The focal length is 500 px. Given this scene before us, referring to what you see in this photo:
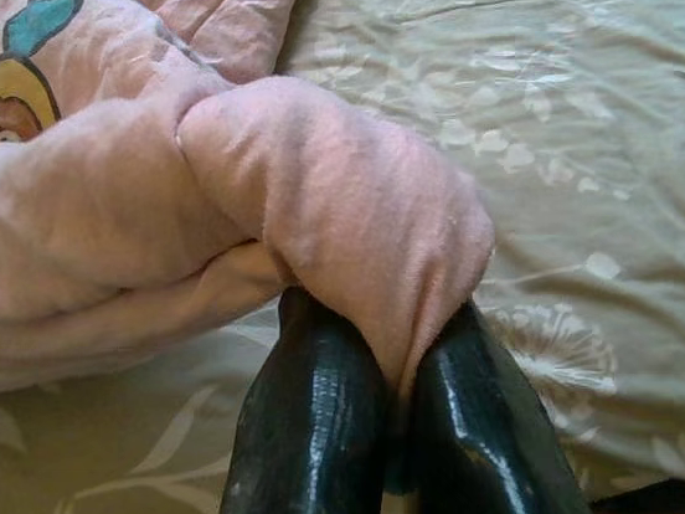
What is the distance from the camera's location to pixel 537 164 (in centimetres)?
34.9

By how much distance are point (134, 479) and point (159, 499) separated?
1.7 centimetres

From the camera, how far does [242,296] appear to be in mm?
100

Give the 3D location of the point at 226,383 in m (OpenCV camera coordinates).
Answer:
(-0.067, 0.073, 0.288)

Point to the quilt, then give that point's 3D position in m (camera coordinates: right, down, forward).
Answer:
(333, 176), at (-0.001, -0.011, 0.067)

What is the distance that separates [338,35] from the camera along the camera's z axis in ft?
1.351

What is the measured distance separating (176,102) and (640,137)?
37.2 cm

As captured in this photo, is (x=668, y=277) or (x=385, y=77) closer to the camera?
(x=668, y=277)

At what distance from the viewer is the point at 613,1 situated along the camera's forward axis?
42.4cm

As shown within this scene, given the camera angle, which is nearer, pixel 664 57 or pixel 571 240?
pixel 571 240

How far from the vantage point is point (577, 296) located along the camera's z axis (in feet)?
0.999

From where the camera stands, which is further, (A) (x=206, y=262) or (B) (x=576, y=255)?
(B) (x=576, y=255)

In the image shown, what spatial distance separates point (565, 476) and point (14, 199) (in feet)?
0.419

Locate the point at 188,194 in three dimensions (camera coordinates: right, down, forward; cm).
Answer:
(-2.8, -1.1, 8.8)

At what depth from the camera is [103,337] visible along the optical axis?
13.3cm

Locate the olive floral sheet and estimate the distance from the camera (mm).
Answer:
(606, 114), 368 mm

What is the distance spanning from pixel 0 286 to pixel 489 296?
25.2 cm

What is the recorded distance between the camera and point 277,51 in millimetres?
380

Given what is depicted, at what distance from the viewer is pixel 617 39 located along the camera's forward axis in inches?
15.88
